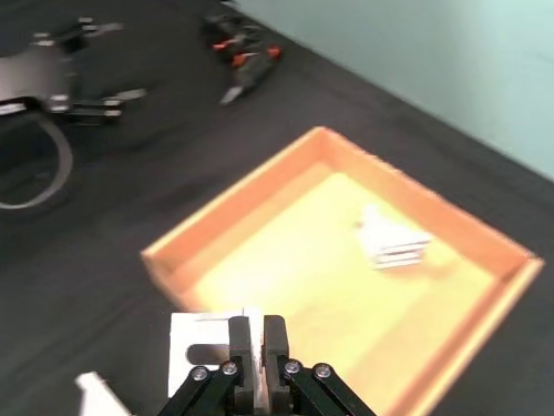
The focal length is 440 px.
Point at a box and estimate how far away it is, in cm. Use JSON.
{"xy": [274, 246], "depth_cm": 36.9}
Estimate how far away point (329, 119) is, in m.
0.48
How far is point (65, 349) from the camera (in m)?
0.32
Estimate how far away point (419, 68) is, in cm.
78.0
